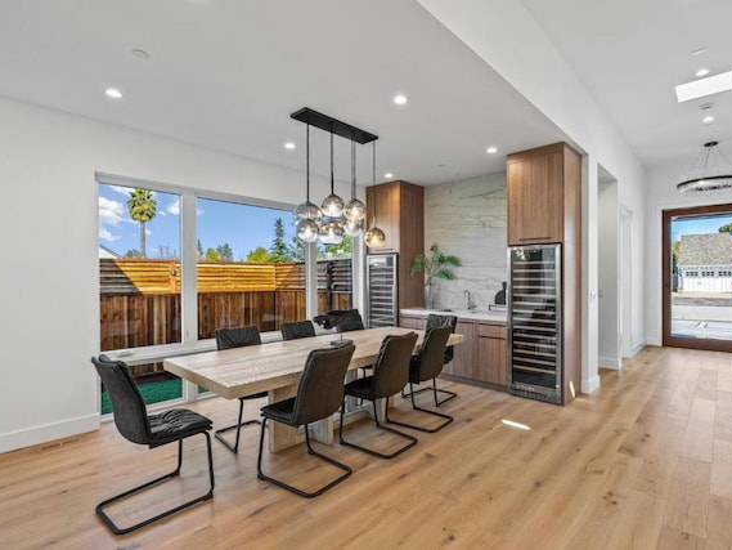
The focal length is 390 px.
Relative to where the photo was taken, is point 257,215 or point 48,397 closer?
point 48,397

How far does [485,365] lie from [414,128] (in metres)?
2.80

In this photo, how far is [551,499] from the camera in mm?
2312

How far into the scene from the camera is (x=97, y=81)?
2.94 meters

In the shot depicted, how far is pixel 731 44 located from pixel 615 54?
0.90 m

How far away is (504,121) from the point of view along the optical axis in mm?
3474

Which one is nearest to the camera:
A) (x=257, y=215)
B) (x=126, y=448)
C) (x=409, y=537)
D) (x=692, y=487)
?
(x=409, y=537)

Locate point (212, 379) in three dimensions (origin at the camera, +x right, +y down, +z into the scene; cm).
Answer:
(-93, 63, 239)

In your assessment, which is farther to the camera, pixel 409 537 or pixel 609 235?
pixel 609 235

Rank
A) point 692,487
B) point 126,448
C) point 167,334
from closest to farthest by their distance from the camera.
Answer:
point 692,487 → point 126,448 → point 167,334

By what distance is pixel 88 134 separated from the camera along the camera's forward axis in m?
3.61

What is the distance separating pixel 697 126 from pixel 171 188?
6513 mm

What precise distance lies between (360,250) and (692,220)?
19.0 feet

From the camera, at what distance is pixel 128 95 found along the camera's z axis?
3.15 m

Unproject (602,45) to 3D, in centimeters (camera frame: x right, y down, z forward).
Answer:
(204, -197, 326)

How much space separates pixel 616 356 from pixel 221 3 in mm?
5949

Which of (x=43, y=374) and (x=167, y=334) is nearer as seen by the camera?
(x=43, y=374)

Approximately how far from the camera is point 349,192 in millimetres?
5990

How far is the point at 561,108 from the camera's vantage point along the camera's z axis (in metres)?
3.49

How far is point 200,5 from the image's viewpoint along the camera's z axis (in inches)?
82.4

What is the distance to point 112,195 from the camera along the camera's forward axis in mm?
3954

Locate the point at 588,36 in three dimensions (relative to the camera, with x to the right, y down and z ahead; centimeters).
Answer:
(185, -198, 315)

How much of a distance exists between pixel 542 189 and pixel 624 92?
53.9 inches
